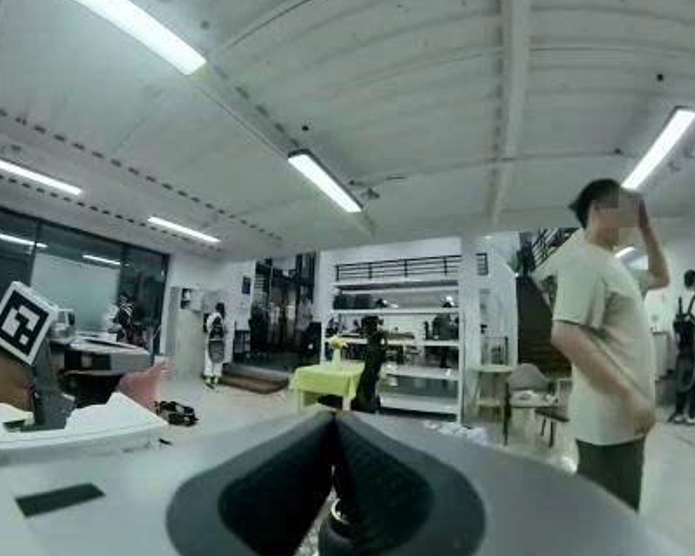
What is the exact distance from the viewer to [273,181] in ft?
9.608

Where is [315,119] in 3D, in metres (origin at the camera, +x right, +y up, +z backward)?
(-0.255, 1.316, -1.978)

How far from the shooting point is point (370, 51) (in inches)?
54.12

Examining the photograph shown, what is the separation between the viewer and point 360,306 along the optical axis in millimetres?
3715

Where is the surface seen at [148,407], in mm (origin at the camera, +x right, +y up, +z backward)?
(-1501, -979, -1562)

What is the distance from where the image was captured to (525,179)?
263.0cm

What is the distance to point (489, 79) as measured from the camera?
1487mm

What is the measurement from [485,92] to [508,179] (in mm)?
1062

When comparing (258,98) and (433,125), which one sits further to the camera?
(433,125)

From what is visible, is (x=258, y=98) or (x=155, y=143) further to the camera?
(x=155, y=143)

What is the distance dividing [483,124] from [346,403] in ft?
8.747

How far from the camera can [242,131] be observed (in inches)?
81.16

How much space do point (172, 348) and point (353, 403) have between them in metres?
3.904

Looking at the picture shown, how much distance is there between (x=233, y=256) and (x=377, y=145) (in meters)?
3.939

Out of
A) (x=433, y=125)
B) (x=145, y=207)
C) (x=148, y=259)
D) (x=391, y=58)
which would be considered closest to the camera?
(x=391, y=58)

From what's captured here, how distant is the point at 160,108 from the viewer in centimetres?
165.4

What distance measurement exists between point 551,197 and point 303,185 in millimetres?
3224

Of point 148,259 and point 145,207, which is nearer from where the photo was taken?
point 145,207

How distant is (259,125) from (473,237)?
3.059 metres

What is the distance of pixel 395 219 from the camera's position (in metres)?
3.984

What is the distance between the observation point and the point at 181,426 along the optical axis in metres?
2.249

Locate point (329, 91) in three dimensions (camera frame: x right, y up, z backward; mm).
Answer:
(-122, 1372, -1700)

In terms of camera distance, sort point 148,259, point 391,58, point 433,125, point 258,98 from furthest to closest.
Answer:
point 148,259, point 433,125, point 258,98, point 391,58
